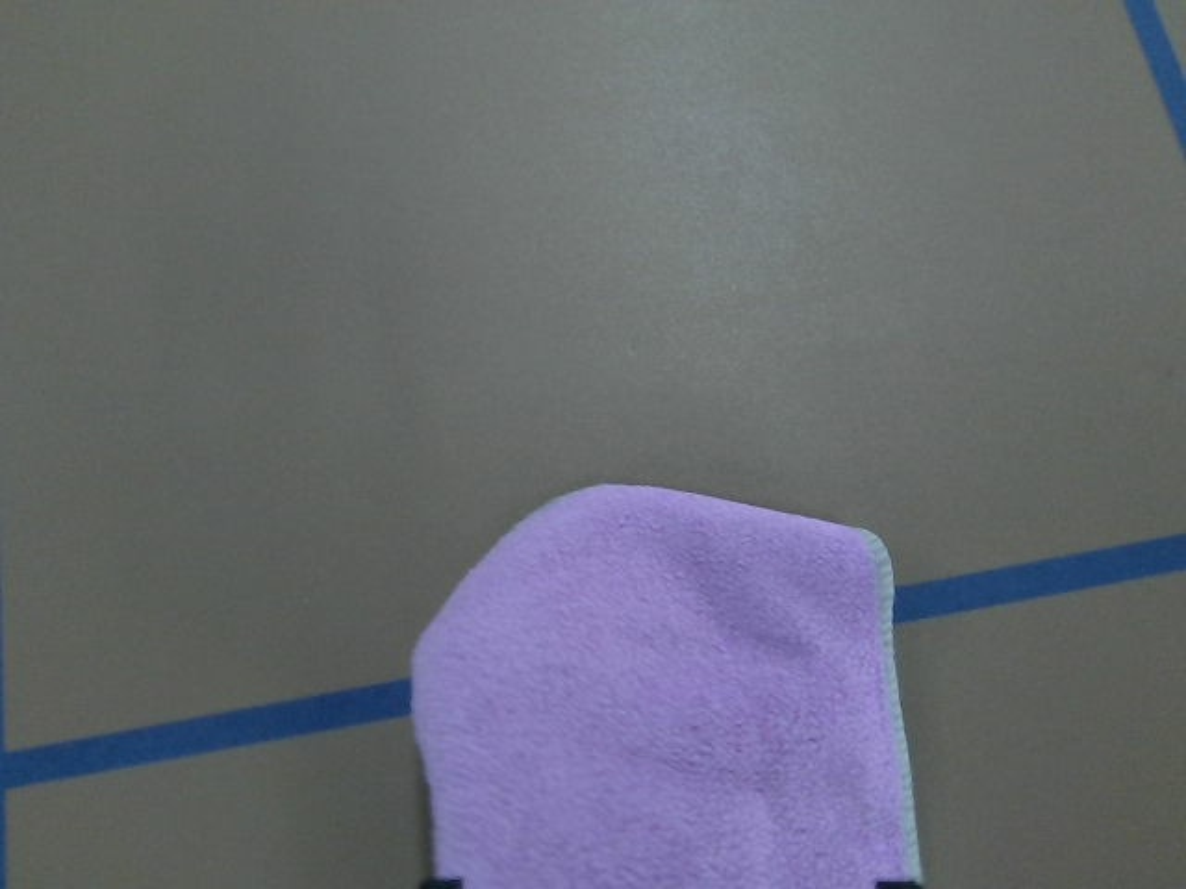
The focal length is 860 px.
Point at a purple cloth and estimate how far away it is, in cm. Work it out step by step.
Position in the image: (656, 693)
Opposite edges: (414, 687), (895, 687)
Apparent size = 895 - 414 = 481 px
True size ≈ 12.6 cm
Depth = focal length * true size / apparent size = 860 * 12.6 / 481 = 22.5 cm
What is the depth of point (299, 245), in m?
0.276
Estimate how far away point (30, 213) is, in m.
0.282
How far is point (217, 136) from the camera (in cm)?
28.6
